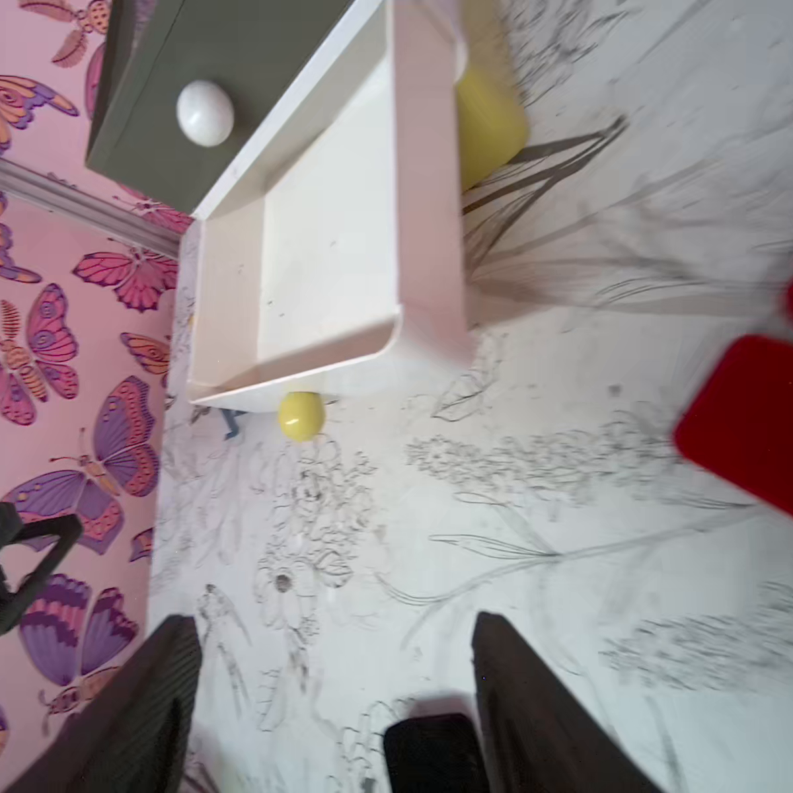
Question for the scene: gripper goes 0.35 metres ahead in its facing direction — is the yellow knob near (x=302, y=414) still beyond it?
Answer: No.
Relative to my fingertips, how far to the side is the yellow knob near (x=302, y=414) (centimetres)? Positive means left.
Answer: 2.0
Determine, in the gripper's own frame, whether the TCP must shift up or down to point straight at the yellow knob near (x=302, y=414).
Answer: down
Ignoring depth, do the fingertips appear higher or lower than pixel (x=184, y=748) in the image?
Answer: Higher.
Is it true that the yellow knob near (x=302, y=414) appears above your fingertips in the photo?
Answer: Yes.
